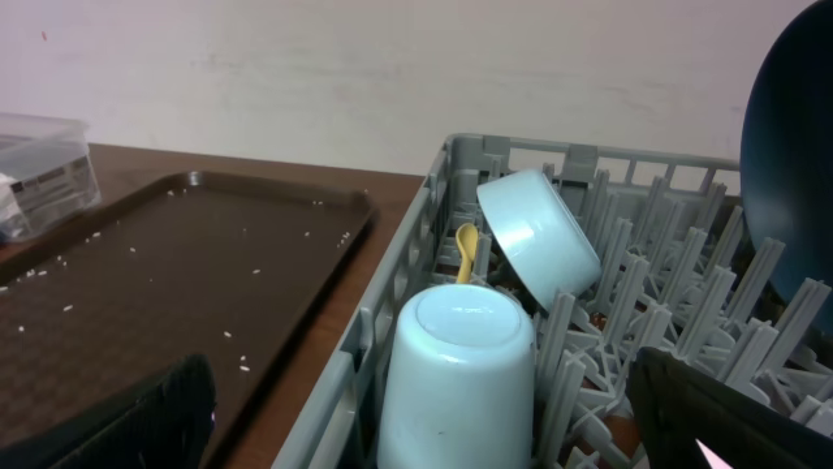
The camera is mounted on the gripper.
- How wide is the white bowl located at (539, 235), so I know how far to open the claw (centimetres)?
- About 5.3 cm
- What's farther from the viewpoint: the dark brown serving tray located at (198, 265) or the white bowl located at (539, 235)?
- The dark brown serving tray
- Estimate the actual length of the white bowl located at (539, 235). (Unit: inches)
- About 3.9 in
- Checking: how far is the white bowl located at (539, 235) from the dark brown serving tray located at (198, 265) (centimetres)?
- About 32.5 cm
